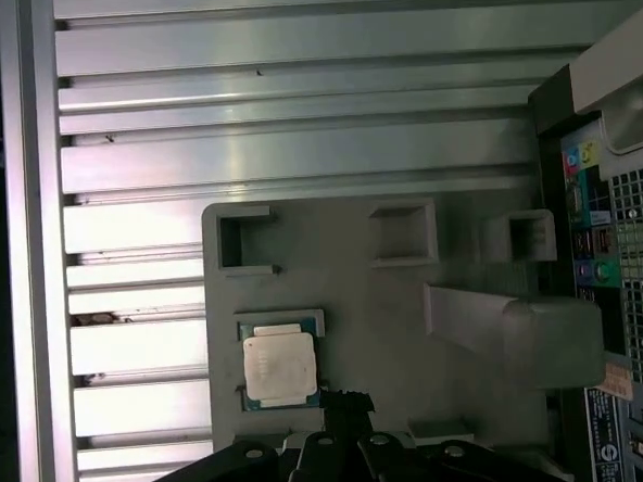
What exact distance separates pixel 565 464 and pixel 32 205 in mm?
387

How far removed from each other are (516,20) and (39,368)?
0.396m

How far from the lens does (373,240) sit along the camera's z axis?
0.916ft

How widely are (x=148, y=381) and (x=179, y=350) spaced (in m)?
0.029

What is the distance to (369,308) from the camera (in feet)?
0.910

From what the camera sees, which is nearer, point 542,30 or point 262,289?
point 262,289

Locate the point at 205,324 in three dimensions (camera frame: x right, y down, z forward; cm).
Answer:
(-7.5, 5.4, 27.8)

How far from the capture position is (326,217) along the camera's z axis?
27.9cm

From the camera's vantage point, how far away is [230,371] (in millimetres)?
271

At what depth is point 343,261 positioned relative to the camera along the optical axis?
27.8 cm

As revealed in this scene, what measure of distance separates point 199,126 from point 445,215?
0.174 metres

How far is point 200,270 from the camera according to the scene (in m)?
0.281

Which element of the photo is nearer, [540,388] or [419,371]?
[540,388]

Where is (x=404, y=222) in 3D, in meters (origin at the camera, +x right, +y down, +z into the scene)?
(0.054, -0.012, 0.280)

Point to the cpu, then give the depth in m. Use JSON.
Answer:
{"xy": [279, 368], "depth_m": 0.259}

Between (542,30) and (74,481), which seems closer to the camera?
(74,481)

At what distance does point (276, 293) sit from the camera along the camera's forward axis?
0.905 ft

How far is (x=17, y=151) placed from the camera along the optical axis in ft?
0.918
